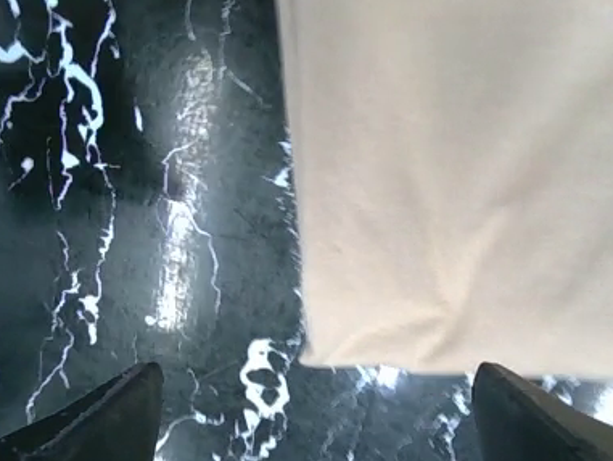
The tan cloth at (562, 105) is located 0.138m from the end effector's fingertips.
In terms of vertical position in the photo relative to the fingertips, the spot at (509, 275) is further up.
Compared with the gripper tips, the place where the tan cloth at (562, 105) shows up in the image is higher.
